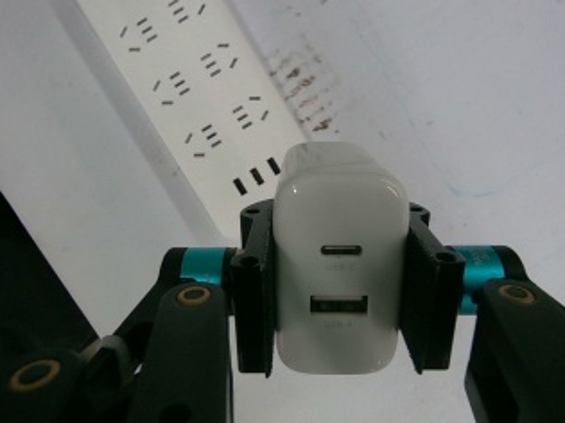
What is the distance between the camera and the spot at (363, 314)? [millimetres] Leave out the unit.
94
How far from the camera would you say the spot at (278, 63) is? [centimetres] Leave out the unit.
29.9
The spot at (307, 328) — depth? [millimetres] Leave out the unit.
96
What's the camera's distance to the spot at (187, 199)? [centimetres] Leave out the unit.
30.6
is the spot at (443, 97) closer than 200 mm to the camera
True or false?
false
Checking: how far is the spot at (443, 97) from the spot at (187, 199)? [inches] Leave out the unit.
8.6
